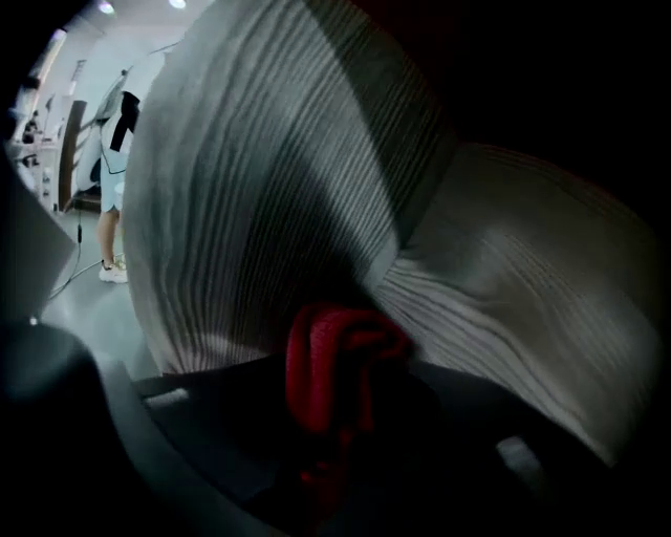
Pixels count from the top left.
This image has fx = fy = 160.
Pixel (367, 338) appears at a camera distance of 8.7 cm.
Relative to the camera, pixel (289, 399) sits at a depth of 6.1 cm.
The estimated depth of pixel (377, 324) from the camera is 9.9 cm.
